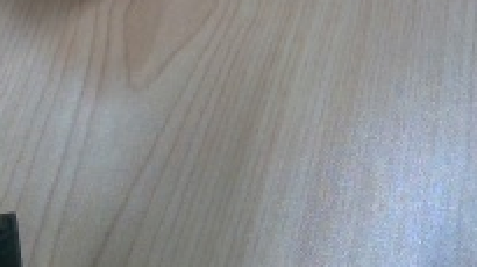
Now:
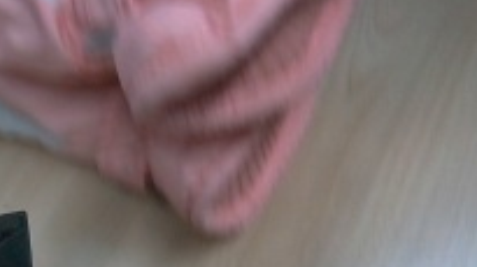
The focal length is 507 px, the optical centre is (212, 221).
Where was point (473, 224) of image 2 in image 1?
out of view
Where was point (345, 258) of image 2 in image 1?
out of view
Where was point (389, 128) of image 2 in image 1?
out of view
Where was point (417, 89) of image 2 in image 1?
out of view
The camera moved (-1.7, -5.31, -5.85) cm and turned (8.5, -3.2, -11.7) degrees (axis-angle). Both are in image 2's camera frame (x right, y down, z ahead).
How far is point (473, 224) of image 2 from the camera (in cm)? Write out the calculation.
Same point in image 1: out of view, so can't triangulate
Estimated depth ~ 21.1 cm
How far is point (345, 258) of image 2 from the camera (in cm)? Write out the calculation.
Same point in image 1: out of view, so can't triangulate
Estimated depth ~ 20.2 cm
